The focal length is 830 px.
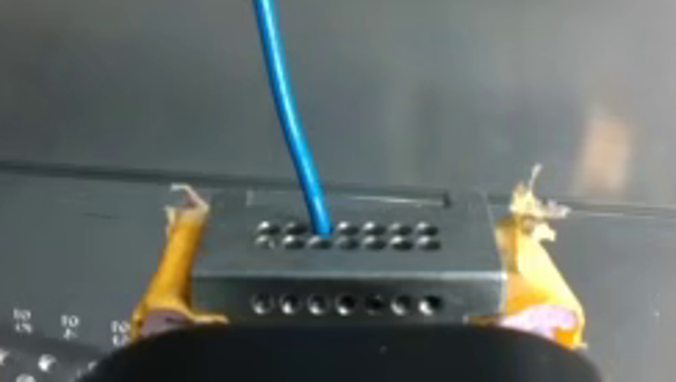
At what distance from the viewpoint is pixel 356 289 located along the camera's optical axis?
0.366 feet

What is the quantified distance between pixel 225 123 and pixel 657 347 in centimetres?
14.2

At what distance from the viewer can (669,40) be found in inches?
8.37

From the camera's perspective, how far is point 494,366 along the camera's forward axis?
81mm

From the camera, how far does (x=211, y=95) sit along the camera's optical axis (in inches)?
10.11

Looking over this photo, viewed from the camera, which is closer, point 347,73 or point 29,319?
point 347,73

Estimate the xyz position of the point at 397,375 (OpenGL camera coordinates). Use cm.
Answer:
(0.6, -1.8, -8.0)

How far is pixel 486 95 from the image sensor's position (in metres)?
0.23

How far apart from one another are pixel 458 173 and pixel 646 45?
2.37 inches

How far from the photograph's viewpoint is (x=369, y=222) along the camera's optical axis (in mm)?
123

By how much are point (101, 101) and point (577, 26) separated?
0.491 ft

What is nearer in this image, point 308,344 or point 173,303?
point 308,344

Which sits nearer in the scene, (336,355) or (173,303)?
(336,355)

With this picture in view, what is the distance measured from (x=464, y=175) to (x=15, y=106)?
15.3cm

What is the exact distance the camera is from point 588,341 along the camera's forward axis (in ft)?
0.77

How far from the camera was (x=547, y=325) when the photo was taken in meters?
0.12

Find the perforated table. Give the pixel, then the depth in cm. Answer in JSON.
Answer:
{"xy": [657, 17], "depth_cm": 21.2}

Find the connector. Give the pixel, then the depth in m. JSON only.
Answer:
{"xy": [347, 280], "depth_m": 0.111}

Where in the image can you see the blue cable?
(272,59)

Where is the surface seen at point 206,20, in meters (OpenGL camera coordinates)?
(-0.040, 0.052, -0.252)
